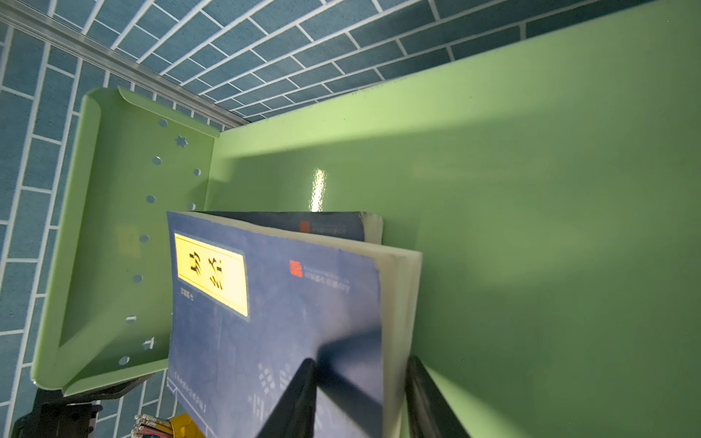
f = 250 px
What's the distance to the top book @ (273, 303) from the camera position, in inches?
4.2in
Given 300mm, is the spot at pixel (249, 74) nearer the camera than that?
no
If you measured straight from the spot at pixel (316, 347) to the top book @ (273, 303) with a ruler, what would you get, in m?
0.028m
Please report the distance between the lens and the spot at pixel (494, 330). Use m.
0.092m
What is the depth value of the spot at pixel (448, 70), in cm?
11.2cm
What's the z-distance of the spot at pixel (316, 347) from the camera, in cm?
9.1cm
